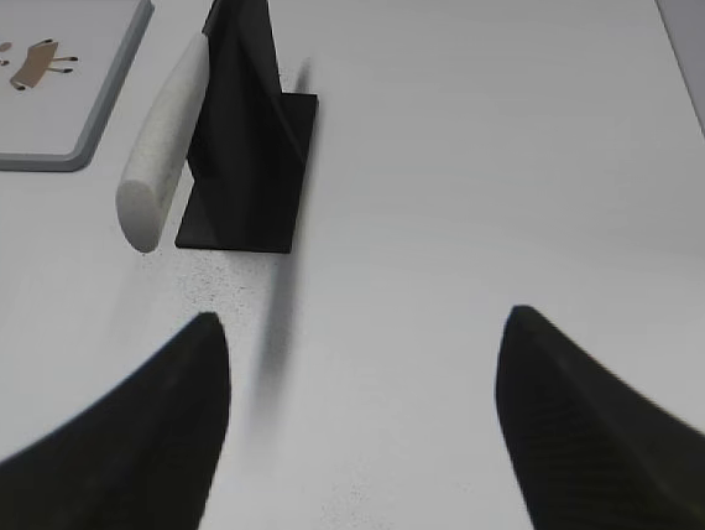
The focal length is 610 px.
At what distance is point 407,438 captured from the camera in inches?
13.39

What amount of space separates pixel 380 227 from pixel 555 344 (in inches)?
12.68

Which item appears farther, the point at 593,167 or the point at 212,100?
the point at 593,167

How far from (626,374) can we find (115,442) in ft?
1.11

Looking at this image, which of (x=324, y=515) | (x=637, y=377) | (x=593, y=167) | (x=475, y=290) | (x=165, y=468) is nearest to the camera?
(x=165, y=468)

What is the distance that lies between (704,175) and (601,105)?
9.4 cm

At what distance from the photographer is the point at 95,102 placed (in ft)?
1.60

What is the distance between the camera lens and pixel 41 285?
0.40 meters

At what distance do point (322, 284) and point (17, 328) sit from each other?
0.19m

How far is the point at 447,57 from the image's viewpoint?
51.5cm

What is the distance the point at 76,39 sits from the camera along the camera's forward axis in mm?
537

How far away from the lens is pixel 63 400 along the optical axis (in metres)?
0.36

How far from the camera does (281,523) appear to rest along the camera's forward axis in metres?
0.32

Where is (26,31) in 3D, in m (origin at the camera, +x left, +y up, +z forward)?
(0.291, 0.209, 0.546)

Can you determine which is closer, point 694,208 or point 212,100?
point 212,100

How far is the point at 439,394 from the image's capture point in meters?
0.35

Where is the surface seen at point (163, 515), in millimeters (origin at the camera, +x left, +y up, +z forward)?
(26, -35, 89)

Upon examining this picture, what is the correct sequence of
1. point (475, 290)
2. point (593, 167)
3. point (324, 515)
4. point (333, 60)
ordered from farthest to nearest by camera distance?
1. point (333, 60)
2. point (593, 167)
3. point (475, 290)
4. point (324, 515)

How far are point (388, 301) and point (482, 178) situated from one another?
12.4 centimetres

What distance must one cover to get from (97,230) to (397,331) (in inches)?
8.67

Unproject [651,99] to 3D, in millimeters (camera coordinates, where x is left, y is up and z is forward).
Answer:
(-240, 133, 478)

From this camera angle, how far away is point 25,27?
0.55m

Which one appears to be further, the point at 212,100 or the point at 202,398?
the point at 212,100
